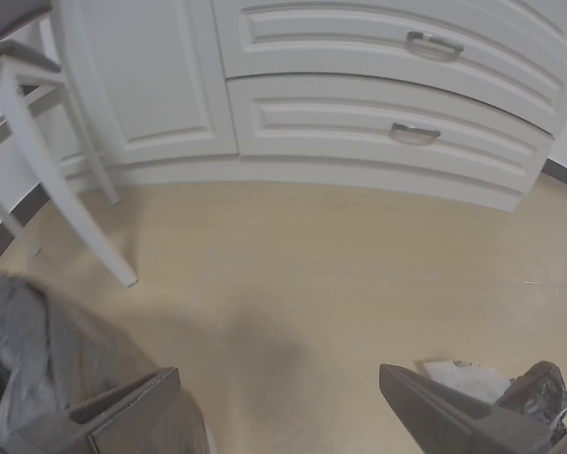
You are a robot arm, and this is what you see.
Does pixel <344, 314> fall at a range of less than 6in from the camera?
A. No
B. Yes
A
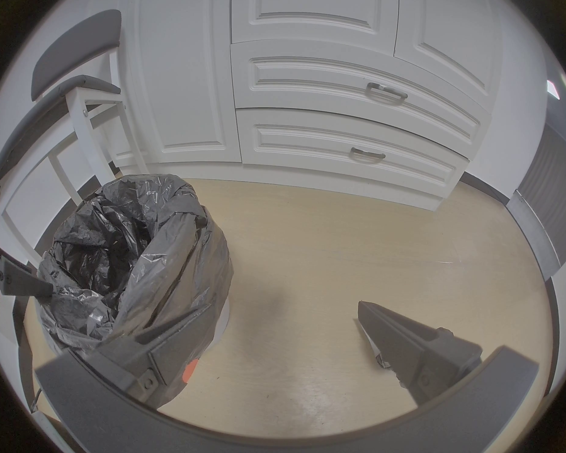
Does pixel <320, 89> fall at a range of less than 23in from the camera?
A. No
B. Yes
B
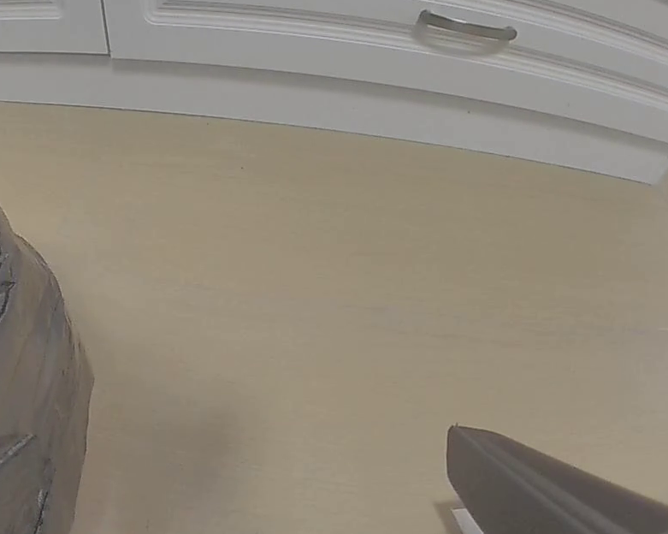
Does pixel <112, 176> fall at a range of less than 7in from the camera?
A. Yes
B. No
B
